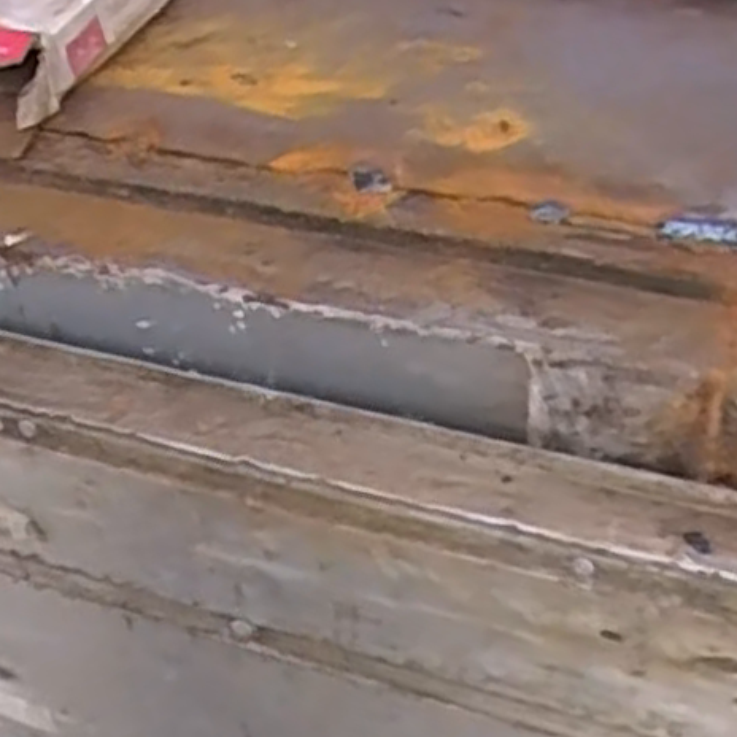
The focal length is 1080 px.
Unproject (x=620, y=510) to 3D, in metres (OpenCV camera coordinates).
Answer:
(0.094, 0.053, 0.411)

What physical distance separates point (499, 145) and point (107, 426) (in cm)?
21.0

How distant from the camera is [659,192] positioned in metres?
0.444

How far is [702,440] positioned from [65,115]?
12.57 inches

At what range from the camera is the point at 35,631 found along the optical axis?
1.680 feet

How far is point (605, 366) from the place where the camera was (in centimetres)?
41.2

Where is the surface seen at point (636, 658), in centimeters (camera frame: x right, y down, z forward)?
(9.9, 10.7, 41.3)

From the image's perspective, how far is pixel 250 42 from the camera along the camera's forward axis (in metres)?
0.565

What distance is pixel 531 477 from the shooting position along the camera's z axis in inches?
16.68

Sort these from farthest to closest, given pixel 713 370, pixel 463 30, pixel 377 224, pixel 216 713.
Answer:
pixel 463 30
pixel 216 713
pixel 377 224
pixel 713 370

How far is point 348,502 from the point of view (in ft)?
1.364

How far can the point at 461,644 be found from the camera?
432 millimetres

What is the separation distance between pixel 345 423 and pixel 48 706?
0.756ft

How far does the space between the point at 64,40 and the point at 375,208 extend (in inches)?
6.89

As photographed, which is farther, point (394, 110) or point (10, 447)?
point (394, 110)

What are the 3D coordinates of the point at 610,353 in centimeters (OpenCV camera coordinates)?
(9.0, -0.6, 40.8)

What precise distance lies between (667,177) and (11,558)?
0.335 metres

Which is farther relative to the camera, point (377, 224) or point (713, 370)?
point (377, 224)

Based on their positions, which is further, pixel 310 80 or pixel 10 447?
pixel 310 80

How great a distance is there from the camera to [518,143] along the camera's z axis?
0.479 metres

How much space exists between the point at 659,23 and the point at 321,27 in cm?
17.9

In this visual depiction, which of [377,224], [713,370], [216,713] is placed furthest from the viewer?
[216,713]

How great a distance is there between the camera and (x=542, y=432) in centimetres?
44.6
